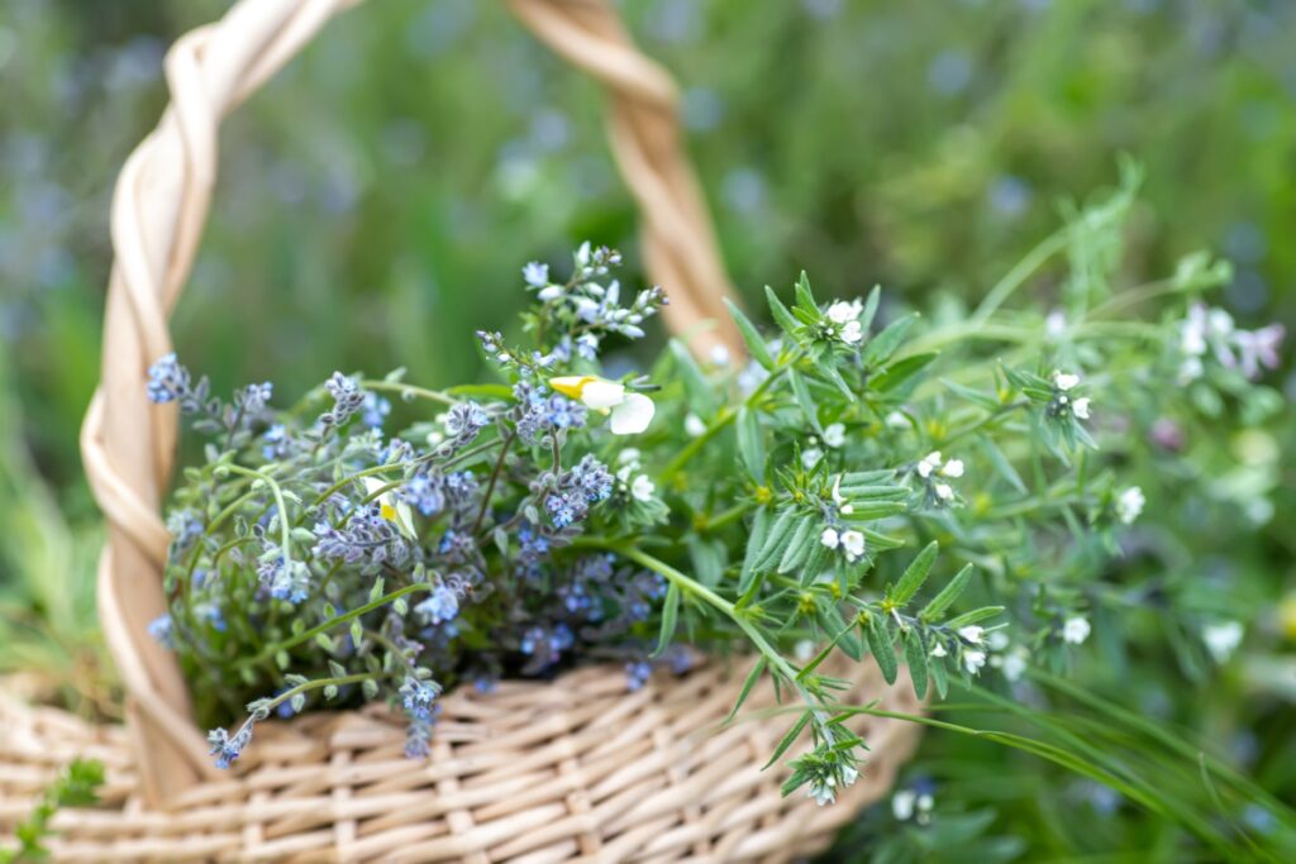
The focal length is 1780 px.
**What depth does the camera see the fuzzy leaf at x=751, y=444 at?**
50.7 centimeters

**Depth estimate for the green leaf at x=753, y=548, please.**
48.0 centimeters

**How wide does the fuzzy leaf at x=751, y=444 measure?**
0.8 centimeters

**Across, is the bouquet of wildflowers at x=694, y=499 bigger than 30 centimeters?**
nope

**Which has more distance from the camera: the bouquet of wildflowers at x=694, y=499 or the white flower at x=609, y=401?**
the bouquet of wildflowers

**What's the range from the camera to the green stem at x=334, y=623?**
47.8 centimeters

